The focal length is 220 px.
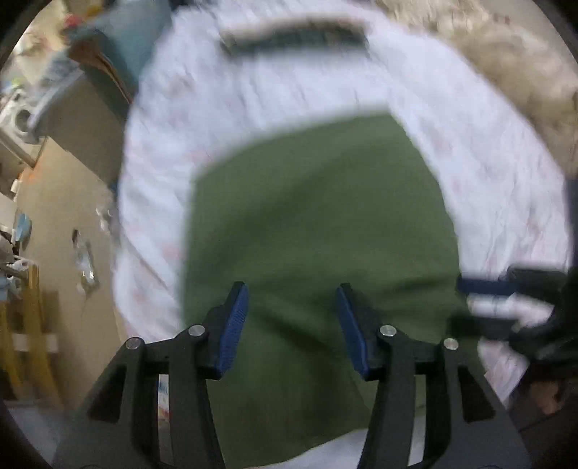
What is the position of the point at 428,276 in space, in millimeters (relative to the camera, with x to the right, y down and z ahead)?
(105, 34, 142)

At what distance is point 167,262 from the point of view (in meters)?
0.19

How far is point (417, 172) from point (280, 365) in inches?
7.67

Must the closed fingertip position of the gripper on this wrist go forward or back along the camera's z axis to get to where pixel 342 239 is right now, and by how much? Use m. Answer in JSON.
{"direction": "forward", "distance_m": 0.032}

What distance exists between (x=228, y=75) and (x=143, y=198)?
259 mm

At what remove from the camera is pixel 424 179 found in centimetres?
17.0

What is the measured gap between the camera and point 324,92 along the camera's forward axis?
29.9 cm

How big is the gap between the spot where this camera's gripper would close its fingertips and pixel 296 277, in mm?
28

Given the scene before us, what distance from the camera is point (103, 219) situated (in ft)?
2.01

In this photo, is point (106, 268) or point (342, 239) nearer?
point (342, 239)

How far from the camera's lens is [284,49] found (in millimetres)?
334

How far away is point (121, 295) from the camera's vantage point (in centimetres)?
17.4

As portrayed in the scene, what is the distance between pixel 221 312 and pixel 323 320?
0.268 ft

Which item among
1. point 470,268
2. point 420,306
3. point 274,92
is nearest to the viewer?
point 420,306

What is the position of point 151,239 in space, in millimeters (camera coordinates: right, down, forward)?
(-147, 8, 203)

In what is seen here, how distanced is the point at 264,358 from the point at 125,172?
11.47 inches

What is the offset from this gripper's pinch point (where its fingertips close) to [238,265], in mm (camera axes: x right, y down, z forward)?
(-40, -8, 40)

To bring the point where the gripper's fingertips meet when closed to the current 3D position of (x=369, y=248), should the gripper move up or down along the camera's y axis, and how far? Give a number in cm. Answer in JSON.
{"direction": "up", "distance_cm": 2.2}

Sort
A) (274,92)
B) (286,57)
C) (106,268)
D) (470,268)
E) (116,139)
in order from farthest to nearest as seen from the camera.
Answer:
1. (106,268)
2. (116,139)
3. (286,57)
4. (274,92)
5. (470,268)

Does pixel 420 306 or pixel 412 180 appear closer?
pixel 420 306

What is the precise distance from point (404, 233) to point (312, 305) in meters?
0.09

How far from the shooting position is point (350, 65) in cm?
33.5

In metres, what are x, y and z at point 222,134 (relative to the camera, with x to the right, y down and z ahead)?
(-0.088, -0.127, 0.261)

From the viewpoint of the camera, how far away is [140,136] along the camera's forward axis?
26.1 cm

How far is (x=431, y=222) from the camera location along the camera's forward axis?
155 mm

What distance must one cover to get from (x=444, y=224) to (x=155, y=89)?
1.538 feet
